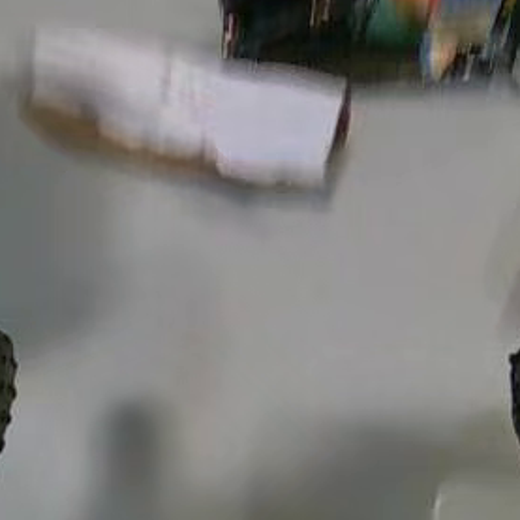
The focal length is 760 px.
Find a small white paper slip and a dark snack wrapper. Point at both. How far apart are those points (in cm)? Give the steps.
Small white paper slip: at (186, 111), depth: about 19.6 cm
Dark snack wrapper: at (415, 10), depth: about 20.7 cm
Offset across the image: about 6.9 cm
Depth offset = 20.7 - 19.6 = 1.1 cm
Distance = sqrt(offset across the image^2 + depth offset^2) = sqrt(6.9^2 + 1.1^2) = 7.0 cm
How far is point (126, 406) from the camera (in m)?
0.165
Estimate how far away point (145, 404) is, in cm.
16.5
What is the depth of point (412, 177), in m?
0.214
